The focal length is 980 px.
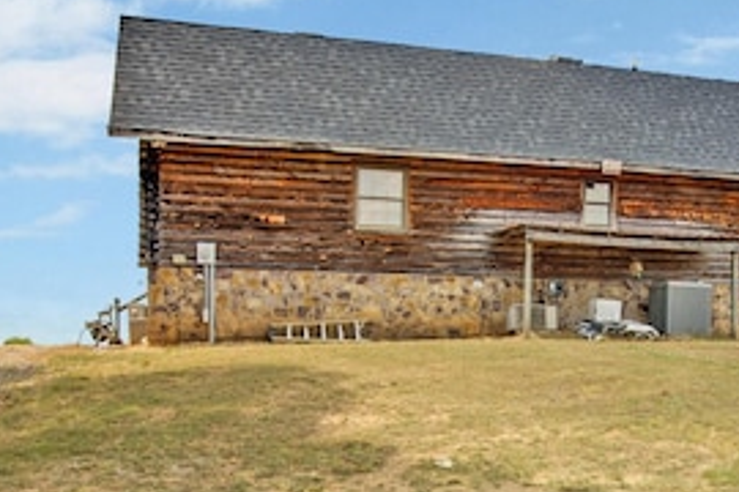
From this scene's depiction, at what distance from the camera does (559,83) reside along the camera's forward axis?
29476mm

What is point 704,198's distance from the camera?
89.5 feet

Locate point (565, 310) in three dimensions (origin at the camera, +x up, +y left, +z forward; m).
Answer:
(-1.70, -5.27, 26.00)

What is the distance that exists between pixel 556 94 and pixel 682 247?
21.0 feet

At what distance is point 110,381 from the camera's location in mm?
16841

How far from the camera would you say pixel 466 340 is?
22.9m

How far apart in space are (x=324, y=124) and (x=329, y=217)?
2404 mm

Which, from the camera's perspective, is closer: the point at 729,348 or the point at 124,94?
the point at 729,348

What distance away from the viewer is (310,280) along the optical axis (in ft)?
82.1

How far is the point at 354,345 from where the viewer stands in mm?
21751

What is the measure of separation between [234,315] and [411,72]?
8.96 metres

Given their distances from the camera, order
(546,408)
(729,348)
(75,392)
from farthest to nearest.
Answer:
(729,348), (75,392), (546,408)

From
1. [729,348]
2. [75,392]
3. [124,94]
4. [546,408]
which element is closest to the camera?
[546,408]

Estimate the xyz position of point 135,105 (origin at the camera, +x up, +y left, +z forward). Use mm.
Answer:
(3277, 5463, 25265)

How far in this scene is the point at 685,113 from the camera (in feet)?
96.2

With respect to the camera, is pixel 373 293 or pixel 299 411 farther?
pixel 373 293

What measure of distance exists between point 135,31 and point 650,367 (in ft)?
56.6

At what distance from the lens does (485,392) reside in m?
14.7

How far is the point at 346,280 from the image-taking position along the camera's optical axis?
25141 mm

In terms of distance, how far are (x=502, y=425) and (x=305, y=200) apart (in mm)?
13714

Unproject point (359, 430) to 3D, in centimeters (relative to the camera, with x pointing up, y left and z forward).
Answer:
(-234, 11, 1243)

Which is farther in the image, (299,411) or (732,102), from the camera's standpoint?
(732,102)

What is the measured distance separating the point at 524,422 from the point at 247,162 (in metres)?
14.3
